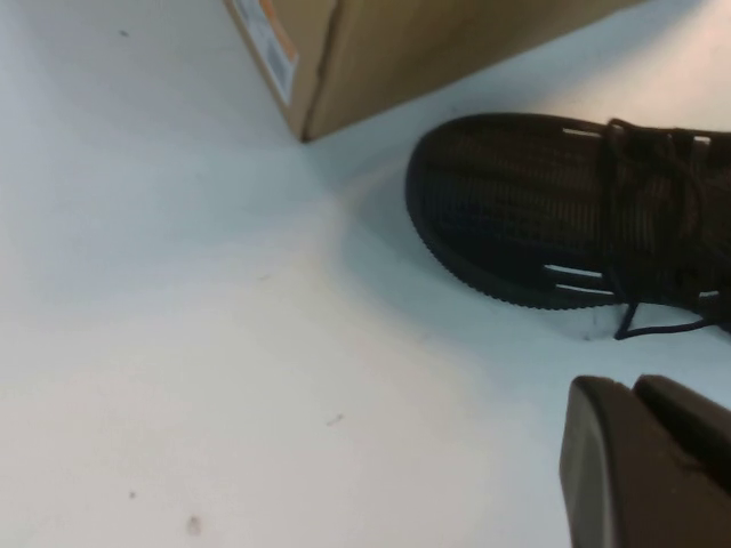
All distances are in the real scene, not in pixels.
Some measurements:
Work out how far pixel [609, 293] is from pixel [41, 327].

25.2 cm.

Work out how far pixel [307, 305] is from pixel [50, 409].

12.0 cm.

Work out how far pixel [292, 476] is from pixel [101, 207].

15.2 cm.

